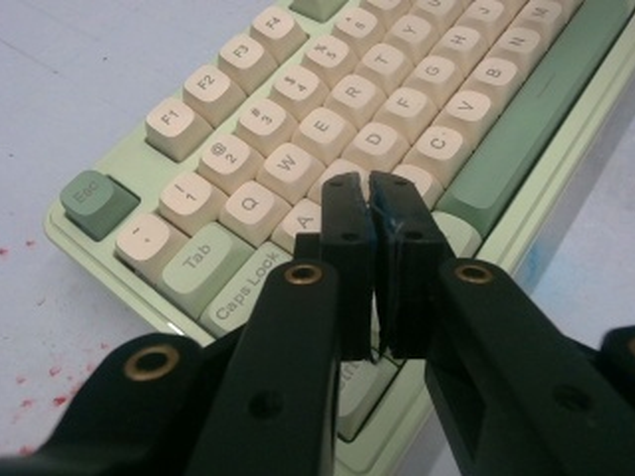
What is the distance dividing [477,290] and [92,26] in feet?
0.94

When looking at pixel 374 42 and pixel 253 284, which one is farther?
pixel 374 42

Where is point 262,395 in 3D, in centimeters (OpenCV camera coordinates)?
(-0.6, 1.8, 4.9)

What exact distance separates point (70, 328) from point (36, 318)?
1.6cm

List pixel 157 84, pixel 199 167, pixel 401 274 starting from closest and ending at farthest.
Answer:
pixel 401 274, pixel 199 167, pixel 157 84

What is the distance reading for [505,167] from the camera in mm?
133

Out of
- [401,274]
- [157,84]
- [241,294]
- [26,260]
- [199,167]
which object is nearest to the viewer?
[401,274]

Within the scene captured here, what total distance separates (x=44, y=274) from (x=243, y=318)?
107 mm

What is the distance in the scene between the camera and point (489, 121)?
0.14 m

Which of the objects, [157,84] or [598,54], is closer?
[598,54]

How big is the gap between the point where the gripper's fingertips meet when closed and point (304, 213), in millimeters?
31

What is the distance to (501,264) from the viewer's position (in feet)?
0.41

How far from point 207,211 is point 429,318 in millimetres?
89

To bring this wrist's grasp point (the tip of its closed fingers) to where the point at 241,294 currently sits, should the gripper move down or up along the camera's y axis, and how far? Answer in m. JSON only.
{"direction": "down", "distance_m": 0.021}

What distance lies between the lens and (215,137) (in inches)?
6.20

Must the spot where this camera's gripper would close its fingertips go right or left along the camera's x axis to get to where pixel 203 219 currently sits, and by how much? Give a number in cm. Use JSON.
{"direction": "left", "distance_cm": 4.7}

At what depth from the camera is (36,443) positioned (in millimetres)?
146

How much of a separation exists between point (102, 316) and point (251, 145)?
8.5 cm

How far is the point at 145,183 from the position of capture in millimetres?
155

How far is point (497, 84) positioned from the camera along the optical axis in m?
0.15

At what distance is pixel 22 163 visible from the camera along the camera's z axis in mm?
214

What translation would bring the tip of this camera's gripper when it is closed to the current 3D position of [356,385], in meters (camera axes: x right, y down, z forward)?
(-0.001, 0.042, 0.002)

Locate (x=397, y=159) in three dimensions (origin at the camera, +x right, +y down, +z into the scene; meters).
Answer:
(0.027, -0.026, 0.144)

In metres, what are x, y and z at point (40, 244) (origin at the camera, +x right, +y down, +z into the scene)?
(-0.117, 0.003, 0.187)

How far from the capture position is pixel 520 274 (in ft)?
0.47

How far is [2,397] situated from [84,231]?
68mm

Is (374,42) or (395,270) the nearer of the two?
(395,270)
